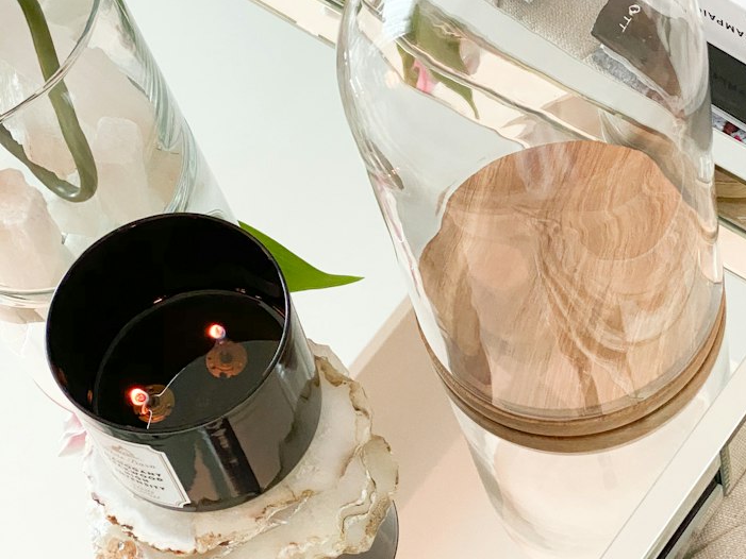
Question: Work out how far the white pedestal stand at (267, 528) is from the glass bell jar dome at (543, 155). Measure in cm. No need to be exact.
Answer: 20cm

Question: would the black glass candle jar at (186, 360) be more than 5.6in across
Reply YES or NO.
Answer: NO

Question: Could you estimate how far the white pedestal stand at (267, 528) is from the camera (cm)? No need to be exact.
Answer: 84cm

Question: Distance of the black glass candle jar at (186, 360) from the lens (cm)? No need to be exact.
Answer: 84cm

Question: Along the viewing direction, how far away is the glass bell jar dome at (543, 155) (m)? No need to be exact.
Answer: 0.93m

